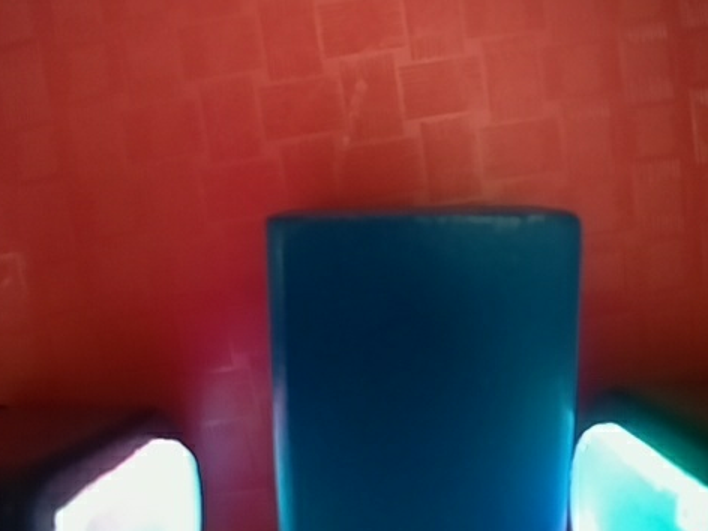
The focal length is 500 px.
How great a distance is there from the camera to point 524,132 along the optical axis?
7.3 centimetres

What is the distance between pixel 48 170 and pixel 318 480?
0.063 metres

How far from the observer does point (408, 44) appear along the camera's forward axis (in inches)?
2.83

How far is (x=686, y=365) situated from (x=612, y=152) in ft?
0.122

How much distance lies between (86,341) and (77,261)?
13 mm

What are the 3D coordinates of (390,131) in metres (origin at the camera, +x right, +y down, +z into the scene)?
(0.005, -0.020, 0.074)

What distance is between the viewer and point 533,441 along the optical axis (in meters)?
0.061

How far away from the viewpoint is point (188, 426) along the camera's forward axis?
3.23 inches

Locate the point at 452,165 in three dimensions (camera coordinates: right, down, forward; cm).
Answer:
(1.5, -1.5, 7.4)

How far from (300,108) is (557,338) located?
0.048 m

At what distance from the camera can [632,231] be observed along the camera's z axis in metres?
0.075

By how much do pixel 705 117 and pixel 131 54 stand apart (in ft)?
0.291

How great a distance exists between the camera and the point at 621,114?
0.237ft

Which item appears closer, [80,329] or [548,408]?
[548,408]

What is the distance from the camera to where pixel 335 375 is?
60mm

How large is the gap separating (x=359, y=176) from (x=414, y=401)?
0.112 ft

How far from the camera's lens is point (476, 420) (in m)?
0.061

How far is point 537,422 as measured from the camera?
0.060m

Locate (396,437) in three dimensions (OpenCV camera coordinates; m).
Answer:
(0.005, 0.021, 0.061)
